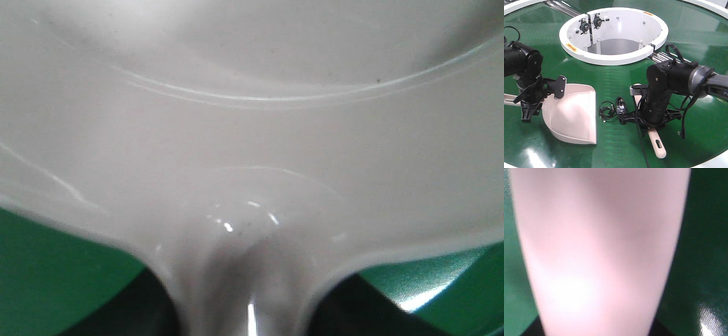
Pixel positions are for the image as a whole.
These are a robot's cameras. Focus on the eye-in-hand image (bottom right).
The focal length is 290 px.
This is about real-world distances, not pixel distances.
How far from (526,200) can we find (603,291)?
0.156 ft

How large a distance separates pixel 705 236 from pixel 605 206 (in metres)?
0.10

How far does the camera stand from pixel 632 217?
0.07 meters

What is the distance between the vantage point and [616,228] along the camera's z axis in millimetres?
69

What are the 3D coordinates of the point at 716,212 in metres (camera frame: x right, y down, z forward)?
(0.051, -0.020, 0.155)

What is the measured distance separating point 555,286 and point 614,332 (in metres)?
0.02

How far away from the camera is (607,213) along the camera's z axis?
0.07 metres

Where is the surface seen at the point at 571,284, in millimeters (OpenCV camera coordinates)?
(-11, 8, 74)

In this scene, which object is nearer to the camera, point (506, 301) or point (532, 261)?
point (532, 261)

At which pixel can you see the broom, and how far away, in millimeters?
[596, 224], 69 millimeters

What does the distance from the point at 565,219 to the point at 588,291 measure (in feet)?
0.14

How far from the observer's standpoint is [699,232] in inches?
6.26

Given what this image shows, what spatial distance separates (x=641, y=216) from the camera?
0.230 ft

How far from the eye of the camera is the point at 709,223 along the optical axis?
157 millimetres

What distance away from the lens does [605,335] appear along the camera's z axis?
8.5 centimetres

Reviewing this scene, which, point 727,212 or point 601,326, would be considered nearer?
point 601,326

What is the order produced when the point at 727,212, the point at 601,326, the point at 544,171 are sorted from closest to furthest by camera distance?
the point at 544,171 → the point at 601,326 → the point at 727,212

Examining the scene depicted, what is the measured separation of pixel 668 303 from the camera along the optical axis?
0.586 ft
